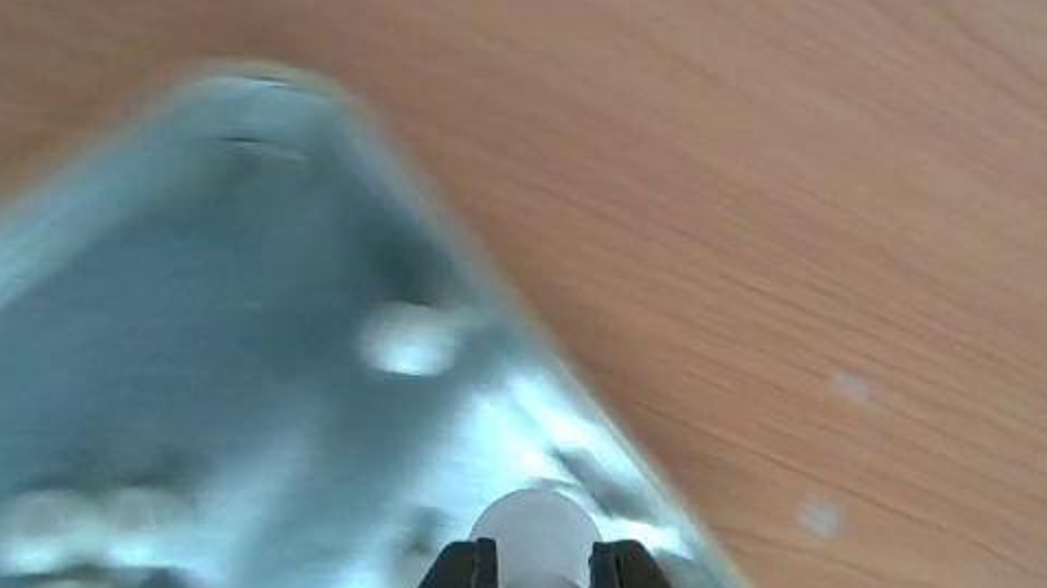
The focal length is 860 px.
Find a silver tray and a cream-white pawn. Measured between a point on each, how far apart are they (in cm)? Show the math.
Silver tray: at (150, 317), depth ≈ 17.8 cm
Cream-white pawn: at (42, 532), depth ≈ 16.4 cm
Gap across the image ≈ 4.3 cm
Depth gap = 17.8 − 16.4 = 1.4 cm
Distance = √(gap across the image² + depth gap²) = √(4.3² + 1.4²) = 4.5 cm
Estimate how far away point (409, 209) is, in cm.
20.3
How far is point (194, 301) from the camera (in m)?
0.182
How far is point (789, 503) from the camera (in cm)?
23.7
